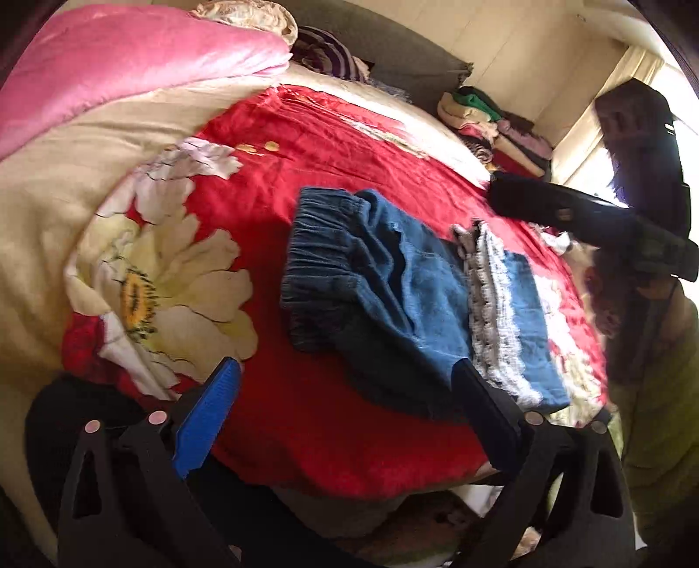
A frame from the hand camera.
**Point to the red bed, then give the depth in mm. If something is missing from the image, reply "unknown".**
306,140, 297 mm

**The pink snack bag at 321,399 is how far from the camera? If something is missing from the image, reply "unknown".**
unknown

